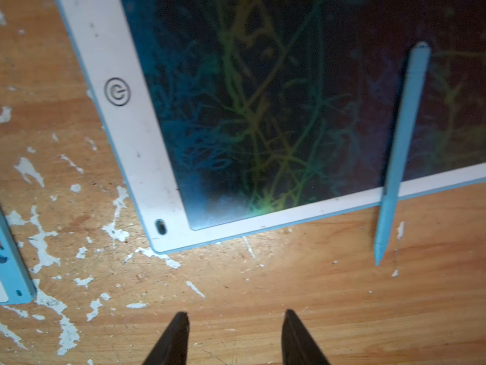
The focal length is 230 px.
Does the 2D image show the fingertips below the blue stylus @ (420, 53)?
yes

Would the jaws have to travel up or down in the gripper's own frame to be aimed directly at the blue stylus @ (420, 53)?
up

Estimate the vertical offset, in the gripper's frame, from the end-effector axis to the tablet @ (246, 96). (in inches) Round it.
3 inches up

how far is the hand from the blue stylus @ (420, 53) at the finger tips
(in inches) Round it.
6 inches

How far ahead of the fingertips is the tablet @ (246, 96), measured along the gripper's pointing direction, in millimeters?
68 millimeters

